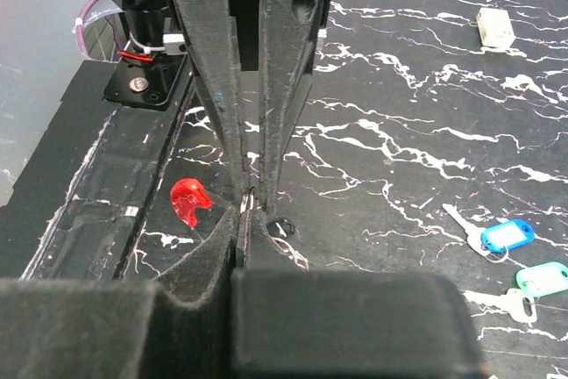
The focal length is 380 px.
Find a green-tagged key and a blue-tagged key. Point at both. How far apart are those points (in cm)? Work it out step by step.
Green-tagged key: pixel (548, 278), depth ≈ 29.8 cm
Blue-tagged key: pixel (507, 236), depth ≈ 31.6 cm
Offset in the image plane ≈ 3.7 cm
Depth offset = 31.6 − 29.8 = 1.8 cm
Total distance = √(offset in the image plane² + depth offset²) = √(3.7² + 1.8²) = 4.1 cm
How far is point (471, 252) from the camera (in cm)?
31.3
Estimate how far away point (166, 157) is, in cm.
36.1
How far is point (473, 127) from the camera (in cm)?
38.5
